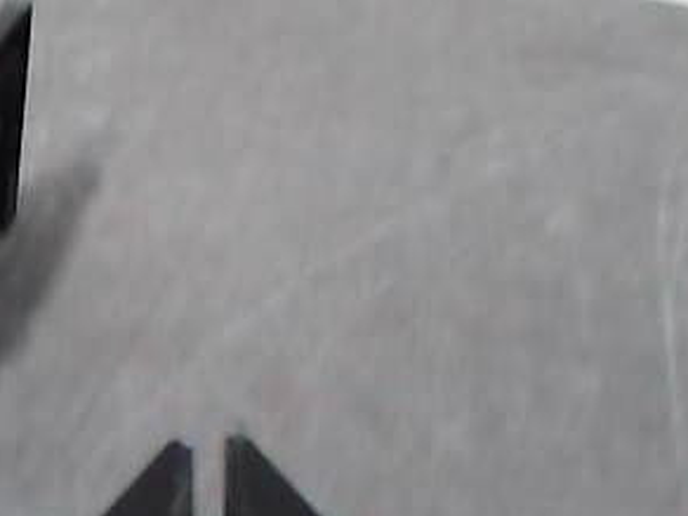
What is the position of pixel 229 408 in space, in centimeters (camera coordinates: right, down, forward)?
(-3.3, 4.4, 30.7)

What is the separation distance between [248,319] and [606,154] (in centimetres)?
23.0

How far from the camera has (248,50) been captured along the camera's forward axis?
1.674ft

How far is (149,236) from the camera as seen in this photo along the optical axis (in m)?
0.366

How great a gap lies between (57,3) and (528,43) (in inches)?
10.12

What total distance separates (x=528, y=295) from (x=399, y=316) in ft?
0.182

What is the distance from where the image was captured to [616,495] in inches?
12.54

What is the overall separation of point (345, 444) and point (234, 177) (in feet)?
0.458

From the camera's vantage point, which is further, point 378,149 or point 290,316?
point 378,149

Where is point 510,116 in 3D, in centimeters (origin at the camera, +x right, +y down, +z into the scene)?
(7.7, -6.7, 51.2)

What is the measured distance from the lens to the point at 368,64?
1.725 ft

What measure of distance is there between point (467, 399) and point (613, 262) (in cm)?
11.6

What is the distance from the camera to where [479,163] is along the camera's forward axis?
466 millimetres

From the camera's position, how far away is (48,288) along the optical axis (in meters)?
0.329

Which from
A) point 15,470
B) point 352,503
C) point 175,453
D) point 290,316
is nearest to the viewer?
point 175,453

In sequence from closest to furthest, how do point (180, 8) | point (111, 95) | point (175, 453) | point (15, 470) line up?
point (175, 453) < point (15, 470) < point (111, 95) < point (180, 8)

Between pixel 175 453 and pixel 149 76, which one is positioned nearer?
pixel 175 453

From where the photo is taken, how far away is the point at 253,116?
454mm

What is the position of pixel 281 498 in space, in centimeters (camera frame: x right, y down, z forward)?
(-0.6, 2.3, 10.4)

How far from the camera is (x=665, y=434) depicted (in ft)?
1.136

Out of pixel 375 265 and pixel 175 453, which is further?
pixel 375 265

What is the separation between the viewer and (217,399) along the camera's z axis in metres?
0.308

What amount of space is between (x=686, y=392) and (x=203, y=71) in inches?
9.62
